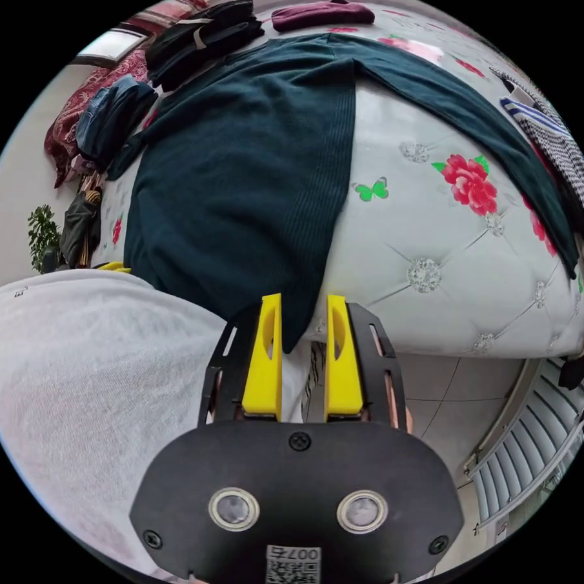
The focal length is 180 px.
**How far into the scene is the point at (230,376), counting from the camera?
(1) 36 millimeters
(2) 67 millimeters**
(2)

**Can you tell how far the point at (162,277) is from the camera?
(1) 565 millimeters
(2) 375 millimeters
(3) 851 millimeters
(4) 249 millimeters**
(4)

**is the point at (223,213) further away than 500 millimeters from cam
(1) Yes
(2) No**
(2)

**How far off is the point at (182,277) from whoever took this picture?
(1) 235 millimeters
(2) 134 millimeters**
(1)

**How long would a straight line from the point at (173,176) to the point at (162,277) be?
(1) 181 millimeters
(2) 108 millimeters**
(1)

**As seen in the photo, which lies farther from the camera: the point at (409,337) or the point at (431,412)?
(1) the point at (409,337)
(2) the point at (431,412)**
(2)

